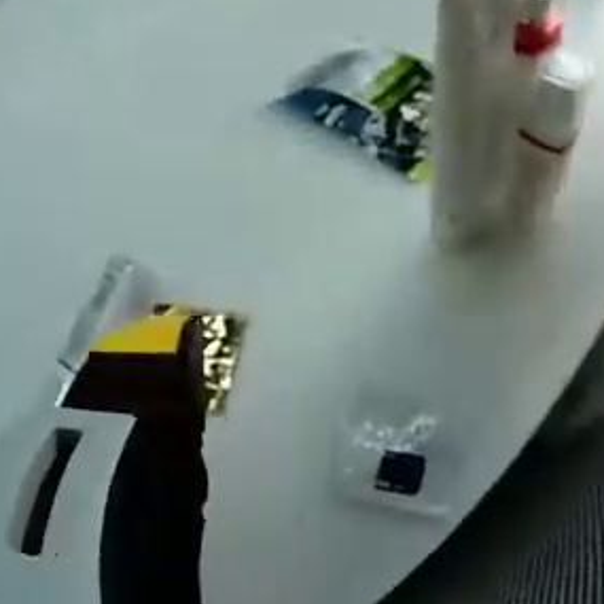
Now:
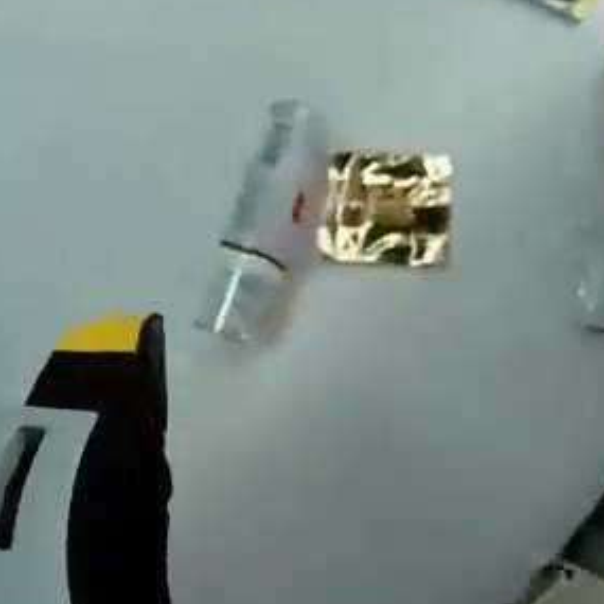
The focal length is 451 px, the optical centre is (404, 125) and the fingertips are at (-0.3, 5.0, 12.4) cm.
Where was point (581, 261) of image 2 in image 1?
[344, 436]
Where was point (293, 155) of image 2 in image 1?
[114, 303]
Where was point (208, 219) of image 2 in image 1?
[54, 342]
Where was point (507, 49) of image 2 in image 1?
[333, 216]
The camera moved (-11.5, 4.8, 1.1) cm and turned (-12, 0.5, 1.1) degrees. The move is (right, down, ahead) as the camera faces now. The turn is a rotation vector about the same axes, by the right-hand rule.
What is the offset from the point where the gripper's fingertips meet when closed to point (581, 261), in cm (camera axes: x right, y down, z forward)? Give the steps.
Same point in image 1: (344, 436)
Lens distortion: too large to triangulate
Estimated depth ≈ 20.1 cm
Right of the camera ≈ 8.7 cm
Down from the camera ≈ 6.6 cm
Offset = (right, down, depth) - fingertips = (8.7, 6.6, 20.1) - (-0.3, 5.0, 12.4) = (9.0, 1.6, 7.7) cm
Between the fingers? no
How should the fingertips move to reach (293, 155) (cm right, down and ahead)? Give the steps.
Same point in image 1: (114, 303)
Lens distortion: too large to triangulate
Estimated depth ≈ 21.0 cm
Right of the camera = (x - centre x) * depth / focal length = (293 - 404) * 21.0 / 451 = -5.2 cm
Down from the camera = (y - centre y) * depth / focal length = (155 - 125) * 21.0 / 451 = 1.4 cm
Offset = (right, down, depth) - fingertips = (-5.2, 1.4, 21.0) - (-0.3, 5.0, 12.4) = (-4.9, -3.6, 8.6) cm
Between the fingers? no
